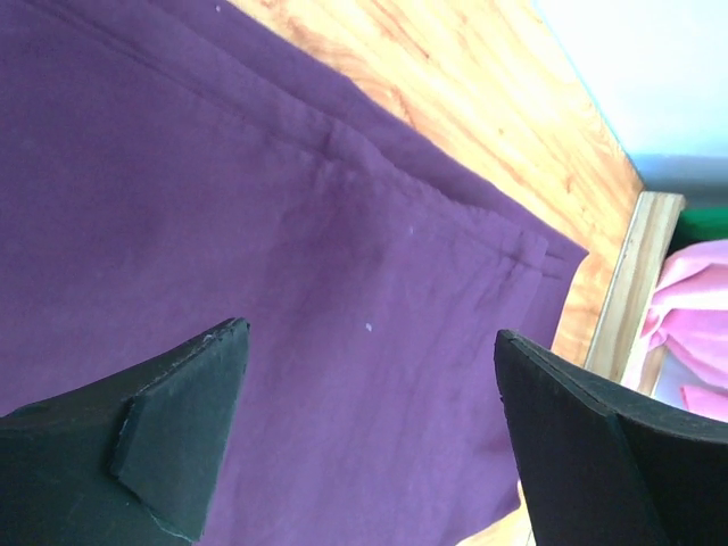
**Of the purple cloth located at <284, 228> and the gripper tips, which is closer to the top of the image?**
the purple cloth located at <284, 228>

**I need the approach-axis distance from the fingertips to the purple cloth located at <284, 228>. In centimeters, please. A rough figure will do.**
6 cm

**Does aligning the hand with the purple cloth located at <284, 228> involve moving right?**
no

